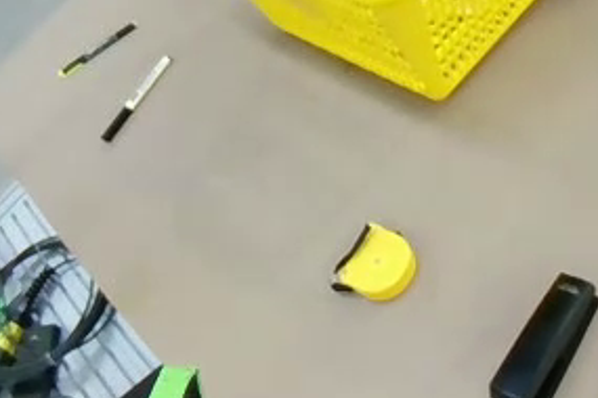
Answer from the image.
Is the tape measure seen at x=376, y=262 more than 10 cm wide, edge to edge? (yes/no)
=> no
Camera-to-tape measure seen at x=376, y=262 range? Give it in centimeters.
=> 62.3 cm
